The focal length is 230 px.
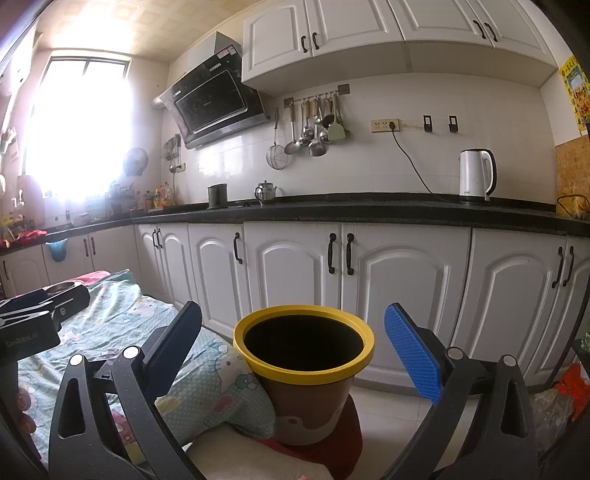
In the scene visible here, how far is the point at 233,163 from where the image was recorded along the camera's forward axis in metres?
1.57

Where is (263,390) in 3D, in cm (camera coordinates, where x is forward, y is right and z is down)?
(30.7, -4.8, 23.9)

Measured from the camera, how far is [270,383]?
0.31 metres

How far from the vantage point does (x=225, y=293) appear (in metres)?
1.01

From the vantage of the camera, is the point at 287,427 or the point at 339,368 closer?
the point at 339,368

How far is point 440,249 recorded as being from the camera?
530 mm

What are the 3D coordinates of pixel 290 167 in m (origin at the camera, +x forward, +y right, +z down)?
(1.348, -0.016, -0.463)

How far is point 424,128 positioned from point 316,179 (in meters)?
0.69

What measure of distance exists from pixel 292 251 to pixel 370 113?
886mm

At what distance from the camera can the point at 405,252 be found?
1.921 ft

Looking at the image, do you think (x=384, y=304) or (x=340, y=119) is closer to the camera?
(x=384, y=304)

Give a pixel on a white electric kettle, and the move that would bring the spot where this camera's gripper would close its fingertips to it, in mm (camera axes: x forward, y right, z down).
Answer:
[476, 175], offset (556, 765, -316)

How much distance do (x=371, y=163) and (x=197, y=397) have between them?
120.2 cm

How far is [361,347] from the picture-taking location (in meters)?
0.40

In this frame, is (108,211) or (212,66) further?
(108,211)

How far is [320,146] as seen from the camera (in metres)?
1.22

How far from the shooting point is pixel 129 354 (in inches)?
2.41

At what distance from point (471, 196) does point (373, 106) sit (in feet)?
2.31
